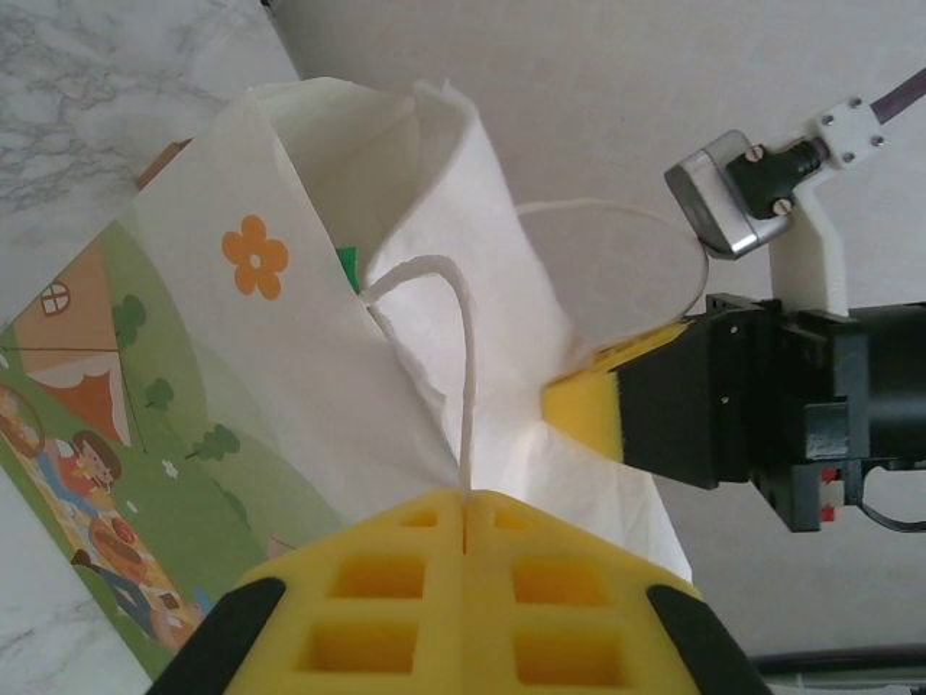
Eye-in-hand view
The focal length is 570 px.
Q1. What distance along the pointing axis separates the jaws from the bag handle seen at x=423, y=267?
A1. 3.6 inches.

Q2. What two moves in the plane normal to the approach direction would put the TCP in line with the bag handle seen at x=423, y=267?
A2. 0.6 inches left; 0.4 inches up.

